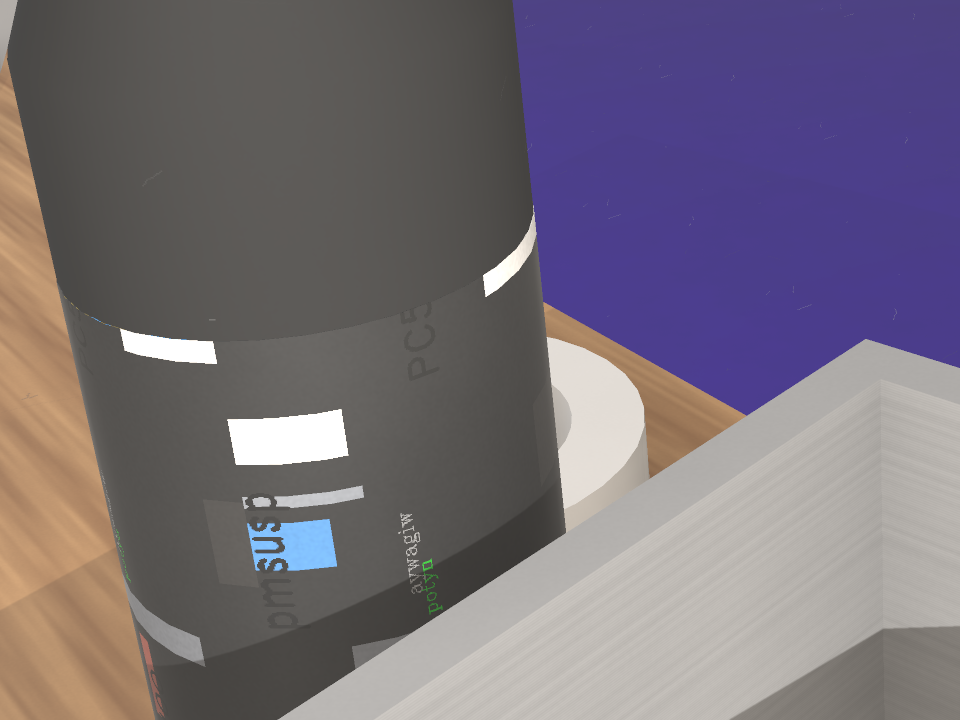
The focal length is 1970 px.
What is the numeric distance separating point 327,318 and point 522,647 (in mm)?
54

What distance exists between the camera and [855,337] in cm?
186.4

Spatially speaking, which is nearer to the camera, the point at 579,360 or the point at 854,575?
the point at 854,575

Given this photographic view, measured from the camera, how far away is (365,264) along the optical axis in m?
0.277

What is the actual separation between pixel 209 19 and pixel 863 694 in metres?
0.162

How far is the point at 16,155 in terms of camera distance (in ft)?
2.601

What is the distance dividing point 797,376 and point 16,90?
1564 mm

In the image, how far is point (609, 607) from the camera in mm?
277

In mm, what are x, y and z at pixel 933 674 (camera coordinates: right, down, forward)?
(76, 53, 330)

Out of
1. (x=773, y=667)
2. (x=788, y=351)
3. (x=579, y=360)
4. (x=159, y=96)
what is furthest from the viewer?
(x=788, y=351)

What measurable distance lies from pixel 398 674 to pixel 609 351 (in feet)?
1.113

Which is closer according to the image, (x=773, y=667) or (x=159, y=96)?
(x=159, y=96)

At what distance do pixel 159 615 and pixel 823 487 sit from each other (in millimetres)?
108

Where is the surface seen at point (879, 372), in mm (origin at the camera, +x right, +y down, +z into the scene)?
(64, 2, 314)

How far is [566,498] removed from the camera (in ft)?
1.549

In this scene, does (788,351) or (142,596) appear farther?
(788,351)

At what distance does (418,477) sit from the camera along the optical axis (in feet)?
0.966

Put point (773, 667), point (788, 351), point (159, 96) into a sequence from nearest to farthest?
point (159, 96)
point (773, 667)
point (788, 351)

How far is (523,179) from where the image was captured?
0.299 m

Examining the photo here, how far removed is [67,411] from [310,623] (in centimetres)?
30.7

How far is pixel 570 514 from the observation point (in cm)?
47.0

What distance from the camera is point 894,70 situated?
2.486 metres

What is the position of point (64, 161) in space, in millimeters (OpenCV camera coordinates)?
(-59, -28, 279)
